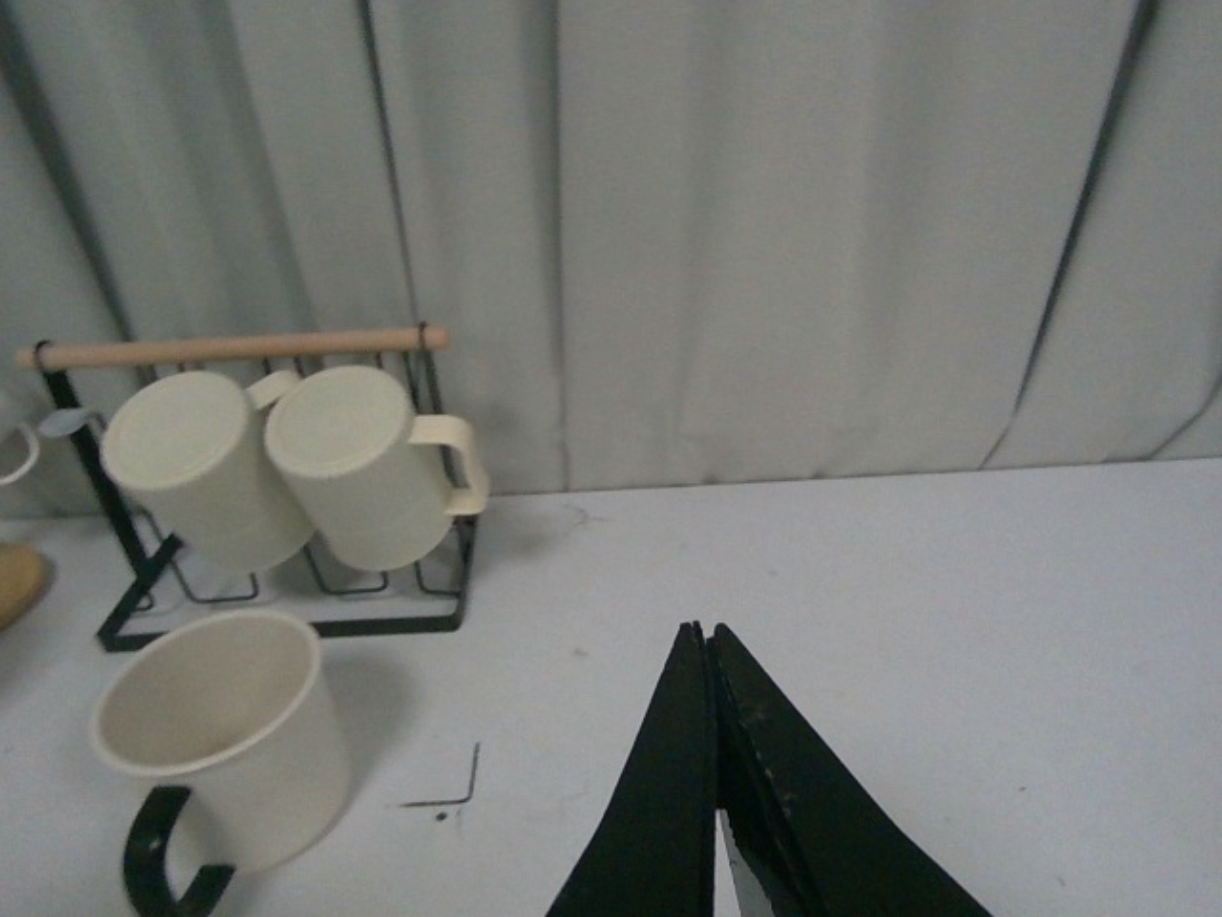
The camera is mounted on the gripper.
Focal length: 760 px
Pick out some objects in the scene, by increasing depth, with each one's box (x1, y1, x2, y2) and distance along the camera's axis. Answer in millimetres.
- cream mug: [101, 371, 313, 573], 380 mm
- cream mug: [263, 365, 489, 571], 384 mm
- cream mug: [90, 609, 349, 917], 389 mm
- black metal mug rack: [19, 323, 477, 653], 445 mm
- white curtain: [0, 0, 1222, 491], 474 mm

